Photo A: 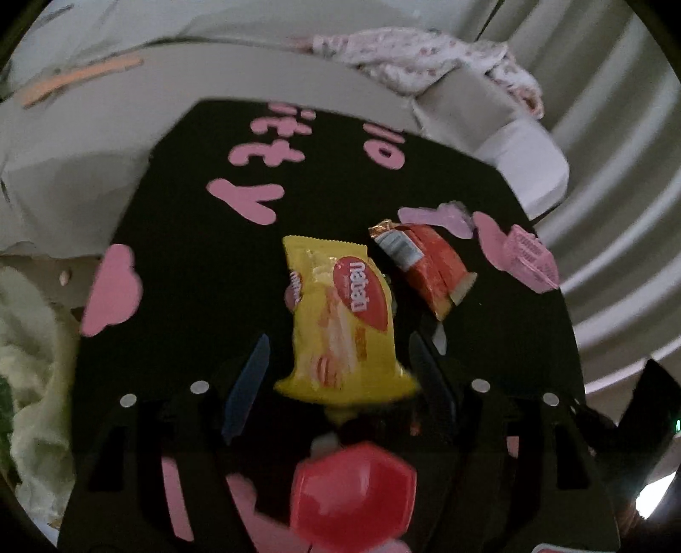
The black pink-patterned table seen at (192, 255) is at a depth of 16.7 cm.
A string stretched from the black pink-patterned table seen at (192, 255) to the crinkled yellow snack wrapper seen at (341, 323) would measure 11.5 cm.
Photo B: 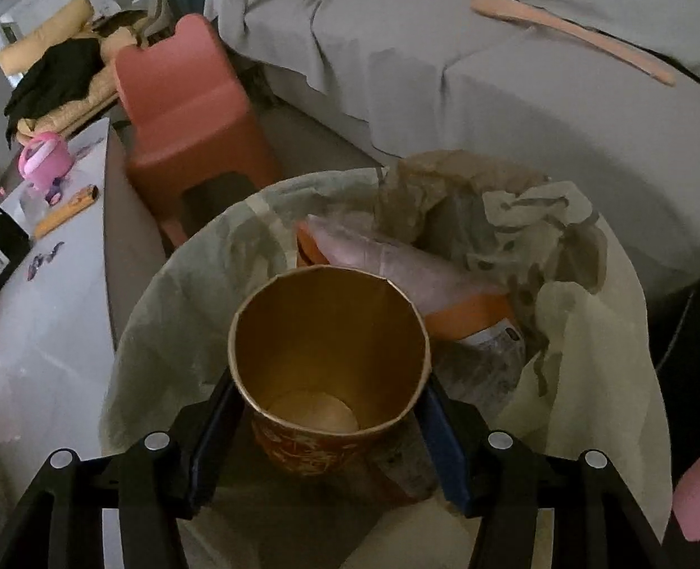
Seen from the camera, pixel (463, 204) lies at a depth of 15.5 cm.
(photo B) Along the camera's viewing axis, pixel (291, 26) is 72.8 cm out.
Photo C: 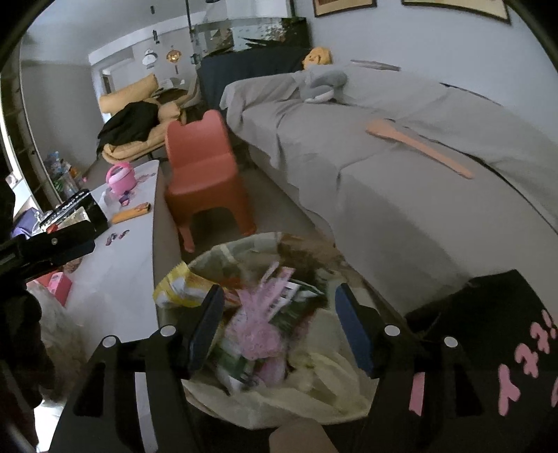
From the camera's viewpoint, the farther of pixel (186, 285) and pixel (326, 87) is pixel (326, 87).
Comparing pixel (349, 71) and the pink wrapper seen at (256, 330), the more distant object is pixel (349, 71).
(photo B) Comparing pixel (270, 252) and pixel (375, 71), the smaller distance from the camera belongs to pixel (270, 252).
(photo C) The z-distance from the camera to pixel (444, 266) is 34.1 cm.
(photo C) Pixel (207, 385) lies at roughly 15.7 cm from the camera.
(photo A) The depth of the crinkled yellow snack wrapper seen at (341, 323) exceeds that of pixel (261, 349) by 5.3 cm.
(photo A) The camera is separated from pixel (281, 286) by 17.6 cm.
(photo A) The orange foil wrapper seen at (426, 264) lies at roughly 18.4 cm from the camera.
